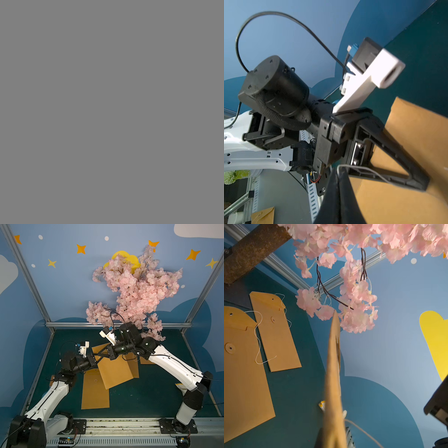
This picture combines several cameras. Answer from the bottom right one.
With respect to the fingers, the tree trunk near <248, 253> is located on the left.
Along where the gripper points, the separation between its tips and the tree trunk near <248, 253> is 31.1 cm.
